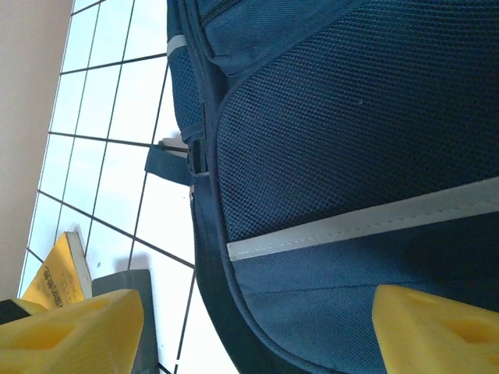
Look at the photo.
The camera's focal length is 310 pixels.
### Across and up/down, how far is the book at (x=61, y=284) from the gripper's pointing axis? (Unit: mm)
left by 246 millimetres, down by 212 millimetres

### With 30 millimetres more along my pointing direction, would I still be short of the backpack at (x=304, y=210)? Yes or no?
yes

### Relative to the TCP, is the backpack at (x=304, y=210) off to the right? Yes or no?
yes

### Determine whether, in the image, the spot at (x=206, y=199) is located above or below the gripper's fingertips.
above

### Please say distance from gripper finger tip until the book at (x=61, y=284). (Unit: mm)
~398 millimetres

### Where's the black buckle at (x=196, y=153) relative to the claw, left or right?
left

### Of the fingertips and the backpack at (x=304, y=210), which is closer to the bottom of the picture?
the fingertips

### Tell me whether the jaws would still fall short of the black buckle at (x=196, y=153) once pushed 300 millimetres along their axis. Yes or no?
no

